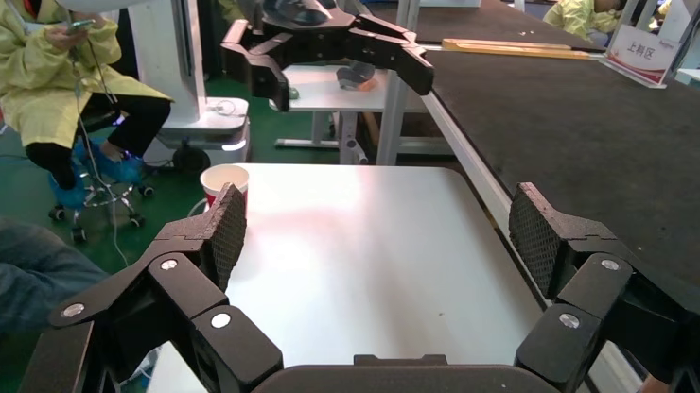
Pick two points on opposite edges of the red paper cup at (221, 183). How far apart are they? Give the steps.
Actual span ≈ 7.5 cm
Edges: (202, 185), (246, 182)
Span in the image = √((246 - 202)² + (185 - 182)²) = 44 px
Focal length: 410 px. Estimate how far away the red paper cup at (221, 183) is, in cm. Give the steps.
Distance from the camera = focal length · actual span / span in the image = 410 · 7.5 / 44 = 69.9 cm
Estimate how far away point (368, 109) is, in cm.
142.3
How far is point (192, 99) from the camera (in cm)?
211.6
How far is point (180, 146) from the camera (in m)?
2.207
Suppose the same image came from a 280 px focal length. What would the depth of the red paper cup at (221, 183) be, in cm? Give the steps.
Distance from the camera = focal length · actual span / span in the image = 280 · 7.5 / 44 = 47.7 cm
